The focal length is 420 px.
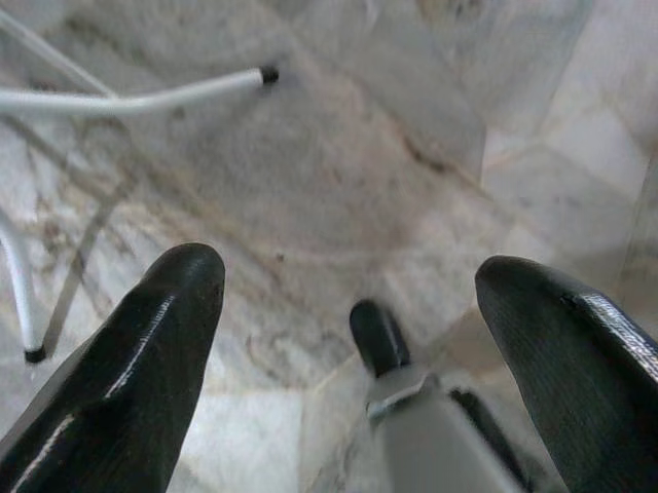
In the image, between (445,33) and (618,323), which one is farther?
(445,33)

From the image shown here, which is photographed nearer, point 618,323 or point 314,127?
point 618,323

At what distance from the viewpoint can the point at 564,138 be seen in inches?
24.74

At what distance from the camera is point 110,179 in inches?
26.63

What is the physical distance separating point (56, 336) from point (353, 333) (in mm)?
476

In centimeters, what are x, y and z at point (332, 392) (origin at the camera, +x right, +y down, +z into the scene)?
(0.1, 22.2, 62.4)

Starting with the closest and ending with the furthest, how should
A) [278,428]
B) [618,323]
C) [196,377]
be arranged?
[618,323], [196,377], [278,428]

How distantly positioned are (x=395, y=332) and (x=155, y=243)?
0.399m

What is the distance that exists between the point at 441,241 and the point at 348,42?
0.353 m

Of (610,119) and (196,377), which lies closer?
(196,377)

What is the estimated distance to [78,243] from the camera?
0.673 metres

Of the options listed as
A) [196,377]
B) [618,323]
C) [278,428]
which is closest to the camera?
[618,323]

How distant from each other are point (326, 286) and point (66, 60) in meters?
0.584

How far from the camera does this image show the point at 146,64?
68.5 centimetres

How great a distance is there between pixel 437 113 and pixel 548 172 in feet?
0.625

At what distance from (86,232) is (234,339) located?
11.92 inches

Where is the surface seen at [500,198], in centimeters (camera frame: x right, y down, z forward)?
(25.6, -7.2, 62.9)

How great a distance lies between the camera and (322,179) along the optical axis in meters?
0.648

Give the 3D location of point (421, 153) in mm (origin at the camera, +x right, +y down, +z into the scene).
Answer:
(138, -143, 641)

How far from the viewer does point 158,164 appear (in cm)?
66.9

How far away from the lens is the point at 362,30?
2.179 feet

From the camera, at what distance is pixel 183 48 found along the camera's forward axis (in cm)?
68.2

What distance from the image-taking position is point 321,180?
0.648 metres
